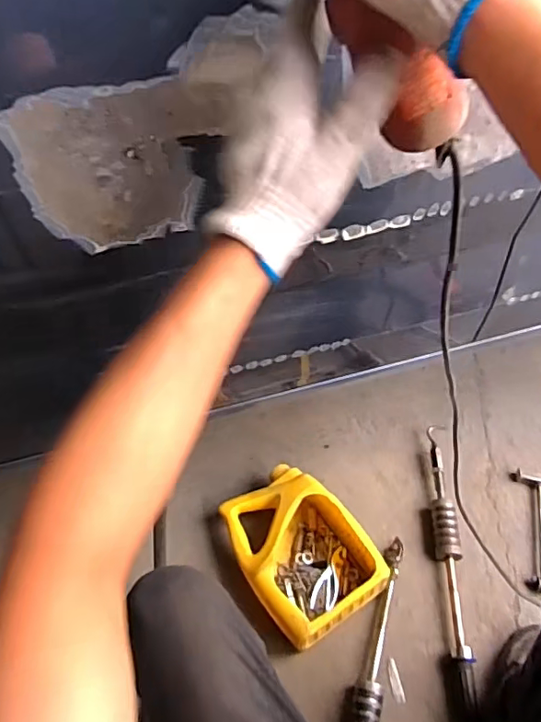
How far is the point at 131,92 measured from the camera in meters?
0.411

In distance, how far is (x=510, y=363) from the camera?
127.9cm

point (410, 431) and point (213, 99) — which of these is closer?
point (213, 99)

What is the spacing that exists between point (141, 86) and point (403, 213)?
0.951 feet

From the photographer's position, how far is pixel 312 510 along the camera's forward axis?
41.44 inches

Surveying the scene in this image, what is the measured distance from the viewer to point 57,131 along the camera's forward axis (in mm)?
420

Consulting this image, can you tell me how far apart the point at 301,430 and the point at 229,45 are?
85.8 cm

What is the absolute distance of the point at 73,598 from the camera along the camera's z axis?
28.3 centimetres

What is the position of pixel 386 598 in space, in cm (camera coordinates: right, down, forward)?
(21.0, 42.8, 95.0)

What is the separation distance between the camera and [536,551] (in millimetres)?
990

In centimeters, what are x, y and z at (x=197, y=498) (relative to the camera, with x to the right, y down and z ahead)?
(-14.5, 27.5, 106.9)

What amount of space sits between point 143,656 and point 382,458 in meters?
0.725

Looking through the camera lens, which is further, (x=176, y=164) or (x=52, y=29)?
(x=52, y=29)

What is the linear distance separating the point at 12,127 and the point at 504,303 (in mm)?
614

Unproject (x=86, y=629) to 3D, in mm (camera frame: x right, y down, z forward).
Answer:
(-96, 140, 277)

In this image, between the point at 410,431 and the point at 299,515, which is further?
the point at 410,431

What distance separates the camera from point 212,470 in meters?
1.090

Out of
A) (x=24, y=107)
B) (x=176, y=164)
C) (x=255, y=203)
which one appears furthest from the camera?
(x=176, y=164)

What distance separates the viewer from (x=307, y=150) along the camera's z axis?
12.16 inches

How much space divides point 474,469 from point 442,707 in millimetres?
458

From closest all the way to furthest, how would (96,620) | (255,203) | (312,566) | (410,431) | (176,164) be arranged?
(96,620)
(255,203)
(176,164)
(312,566)
(410,431)

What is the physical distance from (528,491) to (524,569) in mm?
161

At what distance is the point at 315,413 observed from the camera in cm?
120.0
